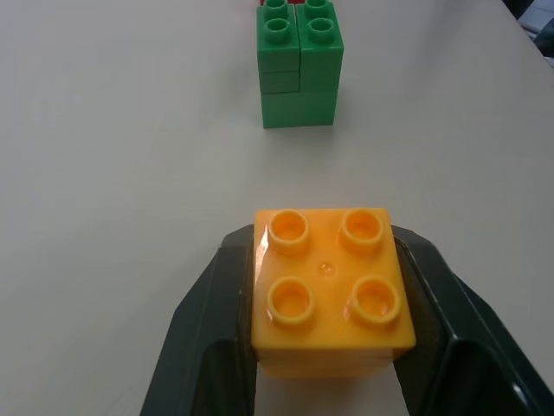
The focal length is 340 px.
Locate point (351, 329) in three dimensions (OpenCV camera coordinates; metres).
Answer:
(0.015, 0.024, 0.067)

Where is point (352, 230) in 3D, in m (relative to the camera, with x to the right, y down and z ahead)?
(0.018, 0.005, 0.080)

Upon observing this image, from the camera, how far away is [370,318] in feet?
0.212

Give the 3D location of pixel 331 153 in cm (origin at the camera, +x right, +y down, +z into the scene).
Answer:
(2.3, -2.4, 14.6)

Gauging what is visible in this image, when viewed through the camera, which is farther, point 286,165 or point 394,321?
point 286,165

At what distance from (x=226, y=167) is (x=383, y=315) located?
0.096 m

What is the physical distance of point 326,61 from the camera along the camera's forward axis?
13.1 cm

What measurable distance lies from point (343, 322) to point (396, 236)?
2.7cm

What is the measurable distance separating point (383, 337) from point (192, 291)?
0.038 metres

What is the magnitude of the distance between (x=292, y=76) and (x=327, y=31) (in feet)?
0.069

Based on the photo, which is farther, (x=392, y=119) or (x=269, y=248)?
(x=392, y=119)

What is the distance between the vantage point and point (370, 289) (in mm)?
70

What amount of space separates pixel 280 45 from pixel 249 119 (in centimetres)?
4.0

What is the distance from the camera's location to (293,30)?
0.133m

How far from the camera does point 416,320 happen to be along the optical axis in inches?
2.66

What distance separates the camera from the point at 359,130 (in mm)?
151

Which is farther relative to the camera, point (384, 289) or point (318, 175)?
point (318, 175)

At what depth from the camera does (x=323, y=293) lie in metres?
0.072

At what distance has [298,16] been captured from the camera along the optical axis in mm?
138

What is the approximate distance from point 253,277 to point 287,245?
0.011 metres

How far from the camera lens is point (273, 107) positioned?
147 millimetres
